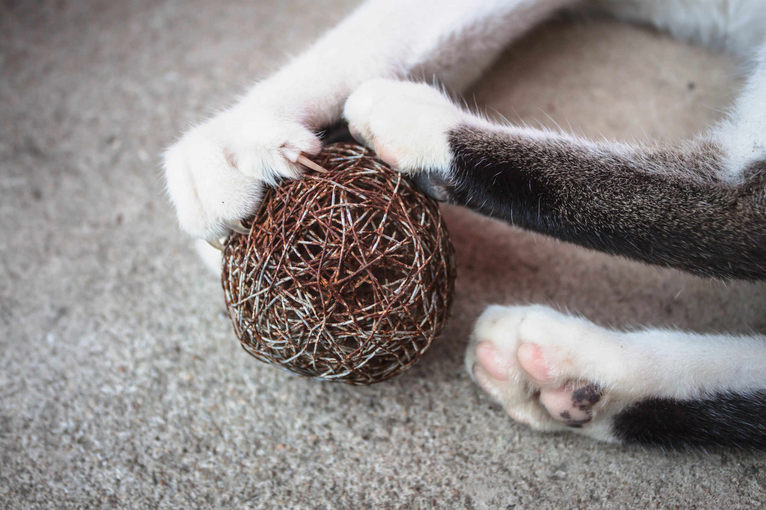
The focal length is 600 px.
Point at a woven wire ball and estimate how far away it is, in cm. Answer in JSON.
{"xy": [341, 272], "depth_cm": 18.4}
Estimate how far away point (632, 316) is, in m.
0.255
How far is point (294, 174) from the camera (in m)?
0.195
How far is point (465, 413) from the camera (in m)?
0.237
